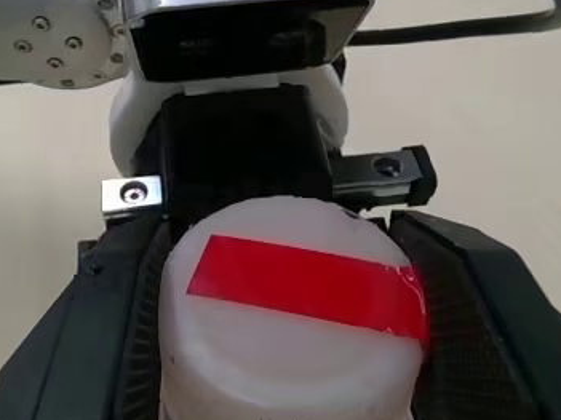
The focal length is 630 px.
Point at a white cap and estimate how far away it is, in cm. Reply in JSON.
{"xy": [291, 400], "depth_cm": 7.5}
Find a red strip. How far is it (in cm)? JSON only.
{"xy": [318, 285], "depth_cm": 8.4}
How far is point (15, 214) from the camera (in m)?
0.334
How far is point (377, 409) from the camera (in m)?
0.076
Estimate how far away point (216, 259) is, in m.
0.088
